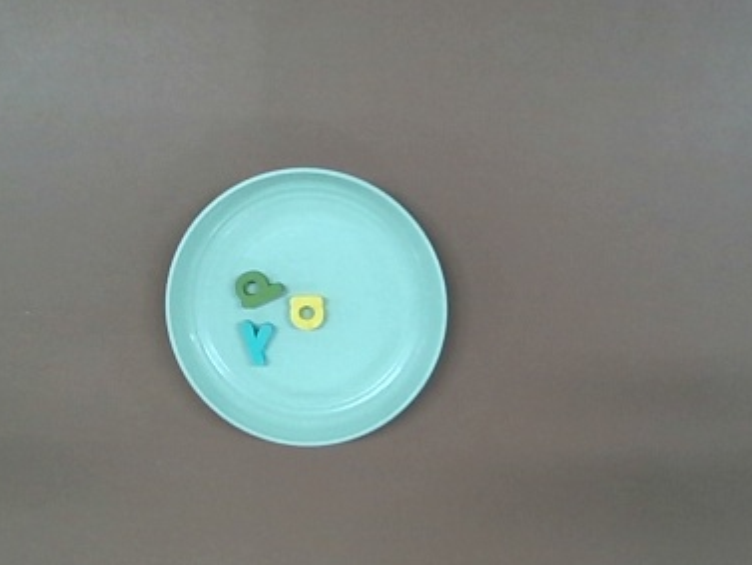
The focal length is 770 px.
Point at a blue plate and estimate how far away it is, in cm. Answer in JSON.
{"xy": [328, 236], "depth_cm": 55.5}
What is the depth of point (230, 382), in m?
0.57
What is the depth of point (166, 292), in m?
0.57
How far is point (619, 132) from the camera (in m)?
0.54
